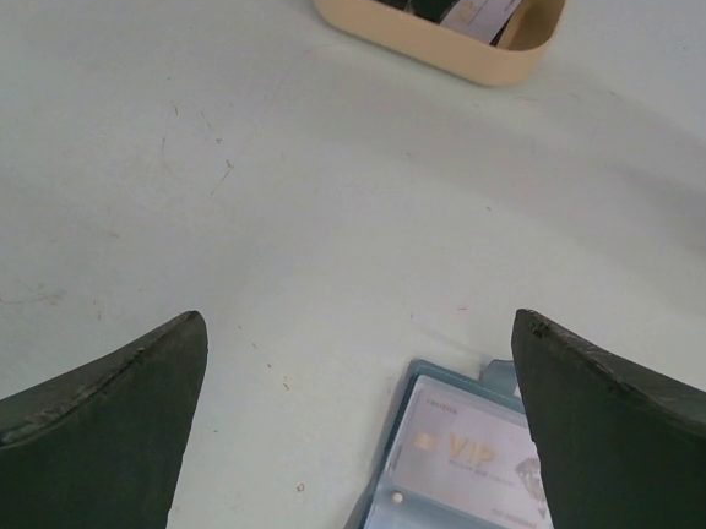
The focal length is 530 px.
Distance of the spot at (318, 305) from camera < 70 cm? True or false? true
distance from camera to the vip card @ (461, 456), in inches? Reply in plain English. The vip card @ (461, 456) sits 11.5 in from the camera.
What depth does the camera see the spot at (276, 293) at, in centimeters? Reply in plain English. Relative to the camera, the spot at (276, 293) sits at a depth of 33.4 cm.
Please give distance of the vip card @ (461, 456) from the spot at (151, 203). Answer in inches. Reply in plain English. The actual distance between the vip card @ (461, 456) and the spot at (151, 203) is close to 9.9 in.
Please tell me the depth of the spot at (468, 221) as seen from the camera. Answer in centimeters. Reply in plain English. Along the camera's viewing axis, the spot at (468, 221) is 35.9 cm out.
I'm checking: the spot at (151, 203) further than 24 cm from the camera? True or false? true
